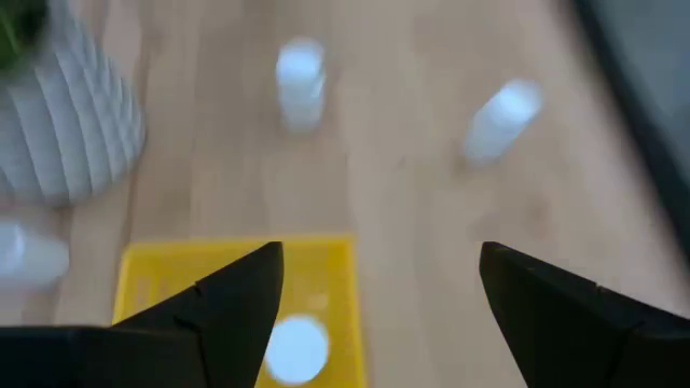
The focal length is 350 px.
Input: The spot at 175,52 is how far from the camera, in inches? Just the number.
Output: 14.6
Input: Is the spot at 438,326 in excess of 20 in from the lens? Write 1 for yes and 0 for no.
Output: 0
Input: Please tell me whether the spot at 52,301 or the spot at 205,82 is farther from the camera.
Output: spot at 205,82
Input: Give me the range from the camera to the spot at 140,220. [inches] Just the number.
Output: 11.7
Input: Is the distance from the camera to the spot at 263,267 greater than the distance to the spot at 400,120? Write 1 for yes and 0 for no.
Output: 0
